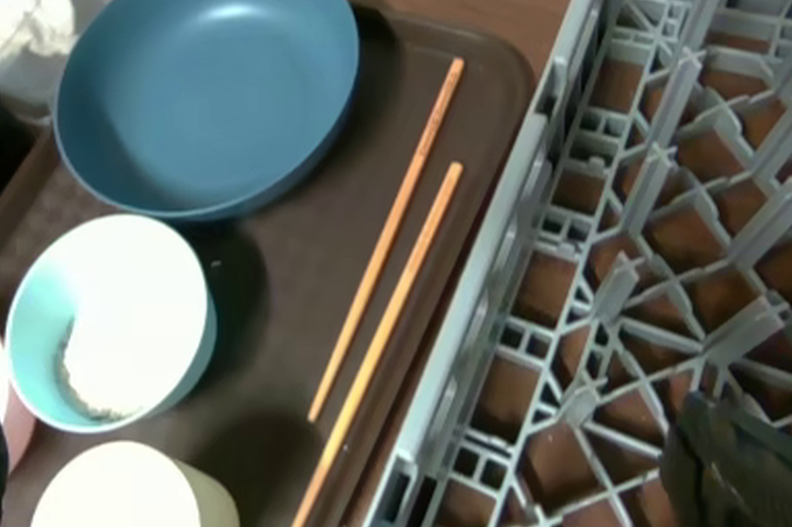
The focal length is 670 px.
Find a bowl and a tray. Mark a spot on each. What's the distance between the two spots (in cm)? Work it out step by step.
Bowl: at (112, 298), depth: about 40.8 cm
Tray: at (286, 255), depth: about 40.5 cm
Gap in the image plane: about 10.9 cm
Depth gap = 40.8 - 40.5 = 0.3 cm
Straight-line distance = sqrt(gap in the image plane^2 + depth gap^2) = sqrt(10.9^2 + 0.3^2) = 10.9 cm
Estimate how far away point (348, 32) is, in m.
0.413
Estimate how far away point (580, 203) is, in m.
0.372
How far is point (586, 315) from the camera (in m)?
0.343
